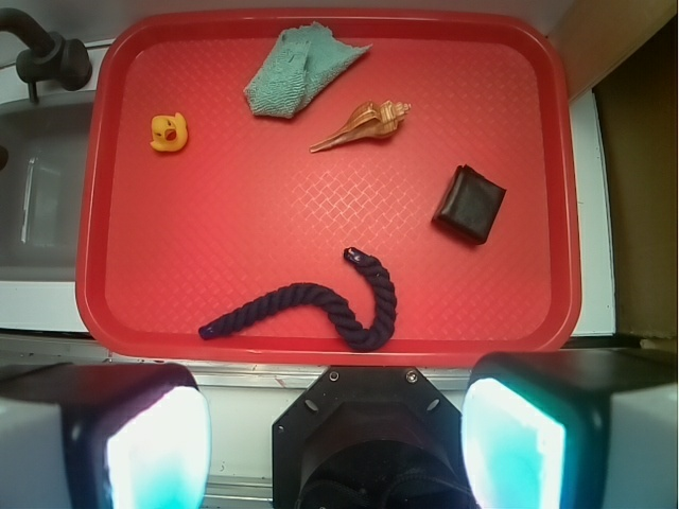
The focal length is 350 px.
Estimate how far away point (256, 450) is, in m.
0.282
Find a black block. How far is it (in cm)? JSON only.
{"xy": [470, 204], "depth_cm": 27.5}
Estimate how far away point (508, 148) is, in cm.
29.4
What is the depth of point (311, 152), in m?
0.297
